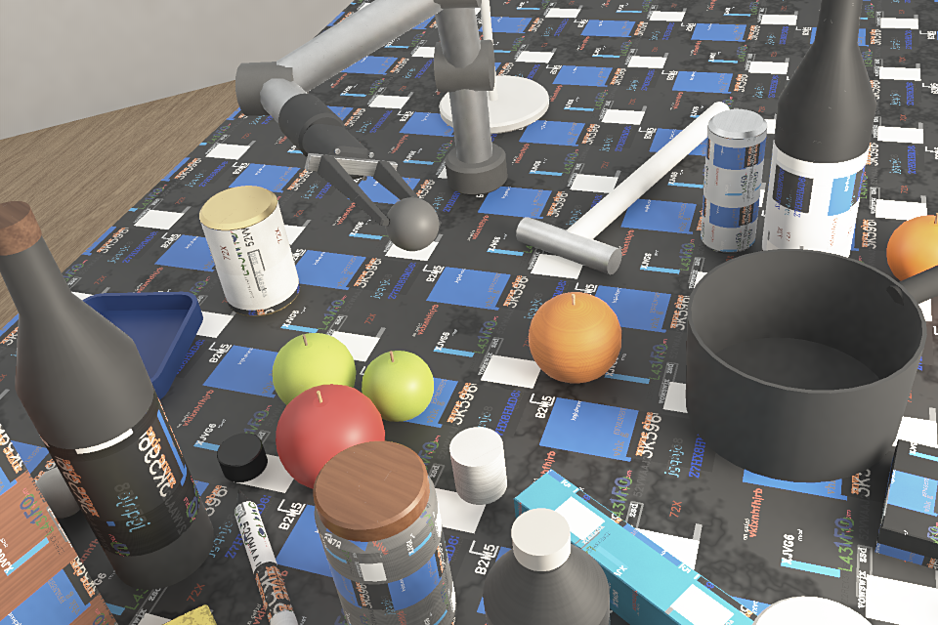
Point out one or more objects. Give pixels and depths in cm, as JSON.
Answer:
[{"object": "jar", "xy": [384, 537], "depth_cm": 54.3}]

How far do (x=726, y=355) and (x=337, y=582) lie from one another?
40.2cm

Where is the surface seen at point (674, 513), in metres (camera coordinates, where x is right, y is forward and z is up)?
(0.151, 0.696, -0.148)

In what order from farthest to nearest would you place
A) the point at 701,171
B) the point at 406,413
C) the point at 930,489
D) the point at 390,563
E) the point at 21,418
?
1. the point at 701,171
2. the point at 21,418
3. the point at 406,413
4. the point at 930,489
5. the point at 390,563

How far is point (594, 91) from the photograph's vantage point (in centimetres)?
123.7

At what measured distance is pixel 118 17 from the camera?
2.923m

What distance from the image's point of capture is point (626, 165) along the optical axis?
1.084 metres

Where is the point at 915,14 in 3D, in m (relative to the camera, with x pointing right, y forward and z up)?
(0.623, 1.321, 0.417)

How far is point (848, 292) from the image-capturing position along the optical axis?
2.528 ft

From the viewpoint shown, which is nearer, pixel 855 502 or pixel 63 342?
pixel 63 342

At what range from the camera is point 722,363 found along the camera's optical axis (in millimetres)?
677

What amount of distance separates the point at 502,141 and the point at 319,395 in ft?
1.797

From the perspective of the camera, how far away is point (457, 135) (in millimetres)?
1040

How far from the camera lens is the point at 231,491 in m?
0.757

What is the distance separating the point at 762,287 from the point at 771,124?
1.320 ft

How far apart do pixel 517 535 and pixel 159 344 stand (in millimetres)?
541

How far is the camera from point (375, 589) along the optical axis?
0.567 meters

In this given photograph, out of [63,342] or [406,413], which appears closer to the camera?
[63,342]
